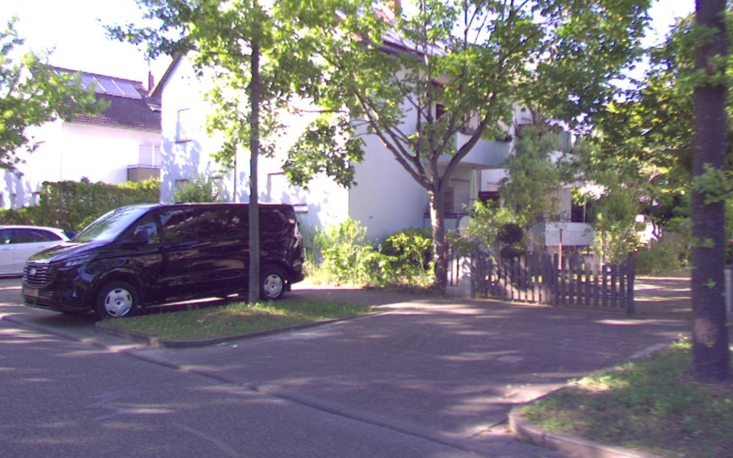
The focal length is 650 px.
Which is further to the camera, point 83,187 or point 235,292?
point 83,187

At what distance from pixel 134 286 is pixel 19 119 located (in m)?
17.4

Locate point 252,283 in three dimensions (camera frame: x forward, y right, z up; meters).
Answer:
(10.65, -1.84, -0.85)

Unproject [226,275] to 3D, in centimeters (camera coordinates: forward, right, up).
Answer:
(1218, -257, -83)

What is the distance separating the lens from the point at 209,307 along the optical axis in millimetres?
12622

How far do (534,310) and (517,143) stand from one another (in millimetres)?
15910

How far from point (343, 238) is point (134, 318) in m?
8.37

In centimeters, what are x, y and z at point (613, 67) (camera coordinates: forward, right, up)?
(1186, 461, 293)

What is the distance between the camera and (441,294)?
13031 mm

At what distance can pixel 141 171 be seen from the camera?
119 ft

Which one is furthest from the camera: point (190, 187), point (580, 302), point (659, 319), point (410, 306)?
point (190, 187)

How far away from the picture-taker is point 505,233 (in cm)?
1404

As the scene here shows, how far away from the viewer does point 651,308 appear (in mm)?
11172

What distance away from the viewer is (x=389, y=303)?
12128 mm

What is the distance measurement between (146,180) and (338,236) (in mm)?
21752

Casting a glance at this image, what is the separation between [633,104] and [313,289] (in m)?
7.75

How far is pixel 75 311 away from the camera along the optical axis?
33.7 feet

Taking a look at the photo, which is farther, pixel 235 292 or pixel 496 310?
pixel 235 292

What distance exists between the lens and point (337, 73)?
12588 millimetres

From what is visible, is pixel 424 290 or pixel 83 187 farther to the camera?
pixel 83 187

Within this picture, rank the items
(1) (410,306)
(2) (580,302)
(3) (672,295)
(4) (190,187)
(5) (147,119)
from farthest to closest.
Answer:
(5) (147,119)
(4) (190,187)
(3) (672,295)
(1) (410,306)
(2) (580,302)

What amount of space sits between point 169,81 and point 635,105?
20376 mm

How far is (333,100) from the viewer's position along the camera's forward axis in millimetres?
14121
